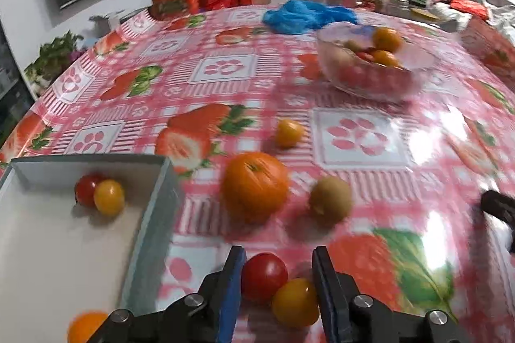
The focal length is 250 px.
- How wide should I open the fingers to get around the tiny orange fruit at pixel (289, 134)?
- Looks like 2.0 centimeters.
- Using depth, how far is the tiny orange fruit at pixel (289, 134) from the kiwi at pixel (329, 200)?
- It comes to 6.4 centimeters.
- Is the kiwi at pixel (329, 200) more than 1 centimeter wide, edge to edge?
- yes
